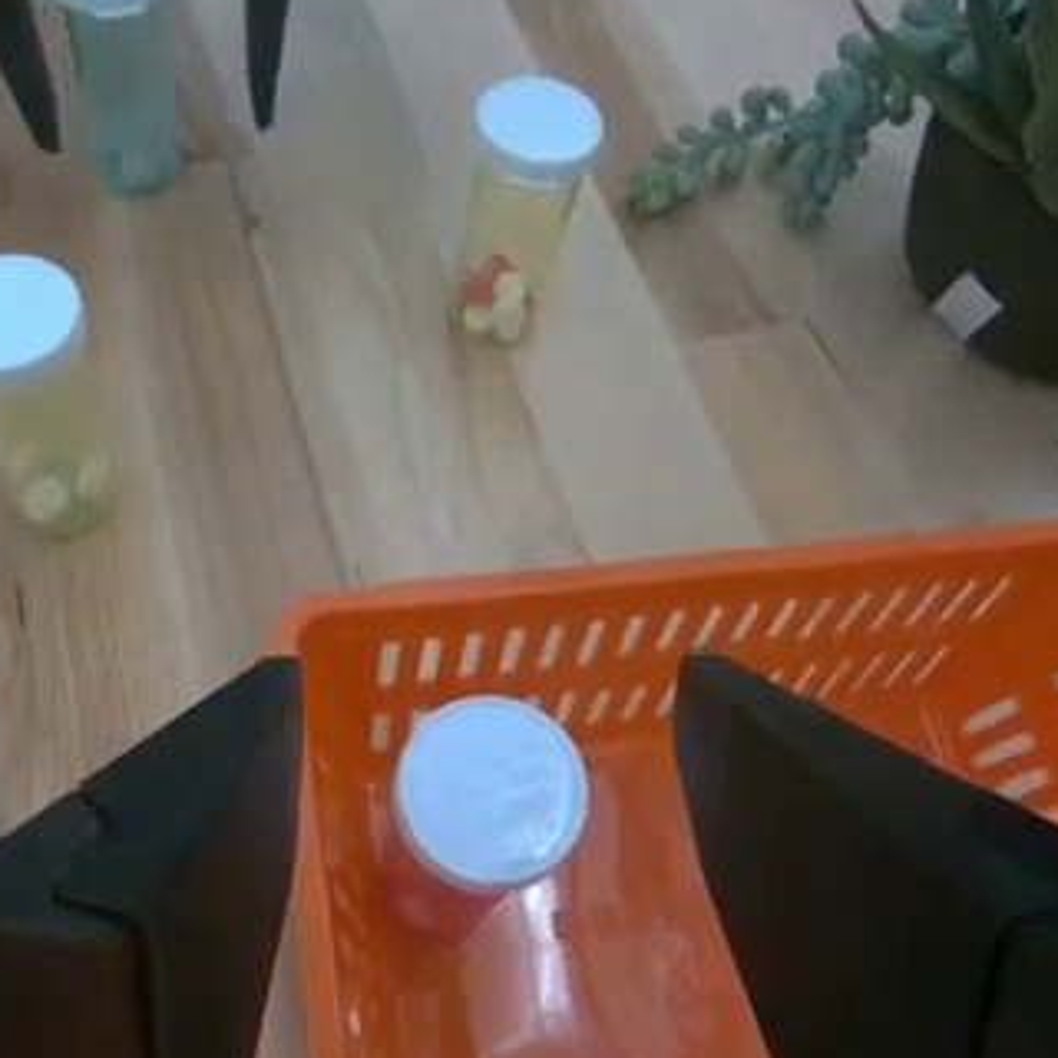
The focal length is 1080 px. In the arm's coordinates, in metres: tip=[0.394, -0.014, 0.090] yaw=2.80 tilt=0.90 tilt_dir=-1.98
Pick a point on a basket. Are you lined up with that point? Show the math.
Basket: pixel (1000, 643)
Where the gripper would land, going straight down: (439, 806)
Error right in the image ~ 0.114 m
Error up in the image ~ 0.044 m
Image right, in the arm's axes = (cos(yaw), sin(yaw)) = (cos(2.80), sin(2.80)) = (-0.942, 0.335)
Image up, in the arm's axes = (-sin(yaw), cos(yaw)) = (-0.335, -0.942)
Move = error right * image right + error up * image up = 0.114 * (-0.942, 0.335) + 0.044 * (-0.335, -0.942) = (-0.122, -0.003) m
New position = tip + move = (0.394, -0.014) + (-0.122, -0.003) = (0.272, -0.017) m
Length of the move = sqrt((-0.122)**2 + (-0.003)**2) = 0.122 m
Lined up (within 0.02 m)? 0.122 >= 0.02, so no
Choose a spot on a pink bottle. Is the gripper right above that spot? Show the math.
Pink bottle: pixel (494, 768)
Where the gripper would land, going straight down: (439, 806)
Error right in the image ~ 0.008 m
Error up in the image ~ 0.005 m
Image right, in the arm's axes = (cos(yaw), sin(yaw)) = (cos(2.80), sin(2.80)) = (-0.942, 0.335)
Image up, in the arm's axes = (-sin(yaw), cos(yaw)) = (-0.335, -0.942)
Move = error right * image right + error up * image up = 0.008 * (-0.942, 0.335) + 0.005 * (-0.335, -0.942) = (-0.009, -0.002) m
New position = tip + move = (0.394, -0.014) + (-0.009, -0.002) = (0.385, -0.016) m
Length of the move = sqrt((-0.009)**2 + (-0.002)**2) = 0.009 m
Lined up (within 0.02 m)? 0.009 < 0.02, so yes
